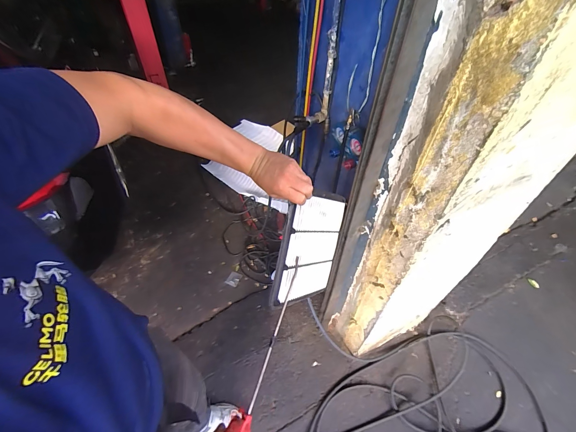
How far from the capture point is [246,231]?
7.104ft

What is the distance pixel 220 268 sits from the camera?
193.3 centimetres

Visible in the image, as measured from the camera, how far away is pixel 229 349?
1480mm

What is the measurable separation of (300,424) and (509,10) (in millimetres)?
1556

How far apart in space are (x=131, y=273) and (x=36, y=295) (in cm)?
188.6

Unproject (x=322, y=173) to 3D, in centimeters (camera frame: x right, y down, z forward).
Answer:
(16.1, -20.3, 130.9)

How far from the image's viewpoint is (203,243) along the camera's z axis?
2110 millimetres

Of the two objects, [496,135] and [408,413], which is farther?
[408,413]

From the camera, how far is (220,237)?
213.5cm

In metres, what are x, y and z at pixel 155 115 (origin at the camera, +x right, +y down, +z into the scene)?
(-0.191, -0.144, 0.394)

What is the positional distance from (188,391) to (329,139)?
0.996 m

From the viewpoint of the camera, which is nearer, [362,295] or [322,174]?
[362,295]

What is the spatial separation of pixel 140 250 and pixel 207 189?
763 millimetres

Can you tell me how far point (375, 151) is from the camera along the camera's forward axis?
69.4 centimetres

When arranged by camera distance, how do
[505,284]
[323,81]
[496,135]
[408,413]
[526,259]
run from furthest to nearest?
[526,259], [505,284], [408,413], [323,81], [496,135]

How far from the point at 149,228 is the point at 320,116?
5.674 ft

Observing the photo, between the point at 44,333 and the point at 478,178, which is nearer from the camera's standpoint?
the point at 44,333

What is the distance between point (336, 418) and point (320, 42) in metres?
1.603

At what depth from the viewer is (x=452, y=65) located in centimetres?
50.6

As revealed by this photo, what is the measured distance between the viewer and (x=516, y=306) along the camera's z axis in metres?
1.748

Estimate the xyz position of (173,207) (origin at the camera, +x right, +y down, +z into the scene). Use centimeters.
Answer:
(-98.7, -6.9, 237.1)

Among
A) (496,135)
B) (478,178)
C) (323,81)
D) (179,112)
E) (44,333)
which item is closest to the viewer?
(44,333)

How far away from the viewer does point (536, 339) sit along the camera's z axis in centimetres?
163.3
